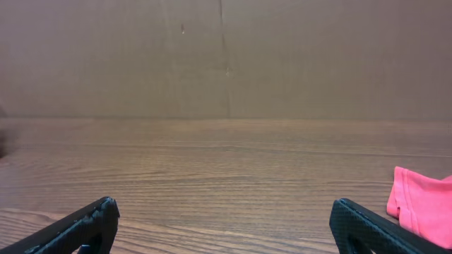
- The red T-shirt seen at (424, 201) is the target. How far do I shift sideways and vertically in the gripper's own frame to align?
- Right 27.8 cm, then down 15.6 cm.
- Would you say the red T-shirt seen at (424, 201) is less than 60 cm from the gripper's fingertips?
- Yes.
